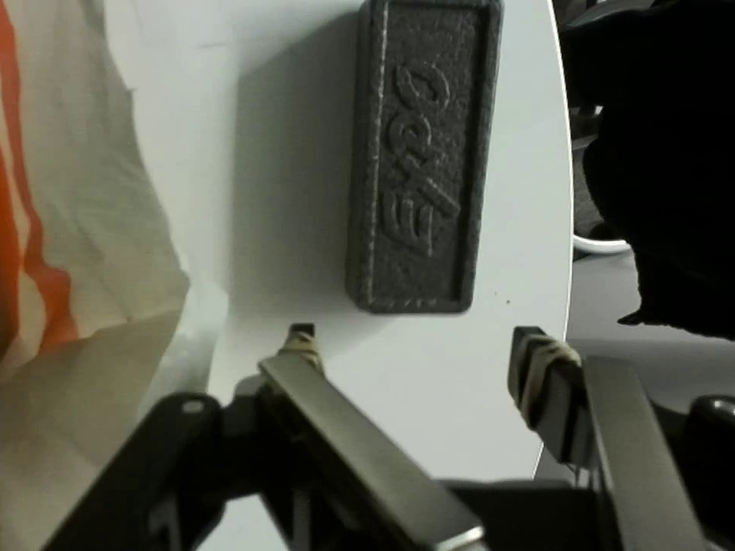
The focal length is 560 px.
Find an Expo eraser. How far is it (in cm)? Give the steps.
Position in the image: (423, 156)
Edge pixels: (352, 151), (485, 160)
Size in pixels = √((485 − 352)² + (160 − 151)²) = 133 px
True size ≈ 5.4 cm
Depth = focal length × true size / size in pixels = 560 × 5.4 / 133 = 22.7 cm
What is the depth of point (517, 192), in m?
0.27
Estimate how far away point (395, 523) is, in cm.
7.5
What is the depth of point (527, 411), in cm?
15.8
